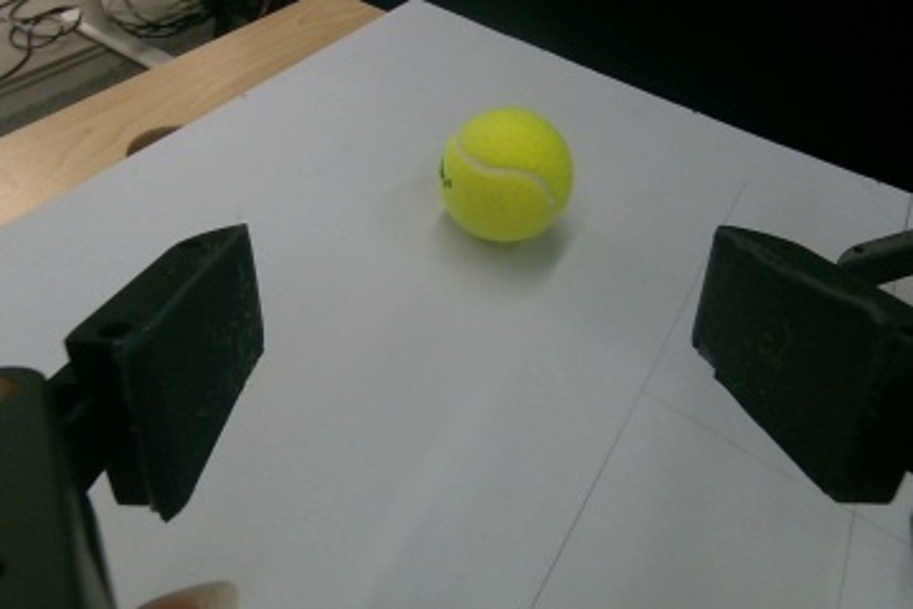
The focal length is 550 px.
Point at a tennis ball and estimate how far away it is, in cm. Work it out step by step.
Location: (505, 163)
Edges: (493, 109), (519, 239)
Span in the image = √((519 − 493)² + (239 − 109)²) = 133 px
Real span ≈ 6.2 cm
Depth = focal length × real span / span in the image = 550 × 6.2 / 133 = 25.6 cm
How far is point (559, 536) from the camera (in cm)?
20.2
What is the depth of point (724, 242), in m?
0.09
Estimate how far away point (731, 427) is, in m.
0.24
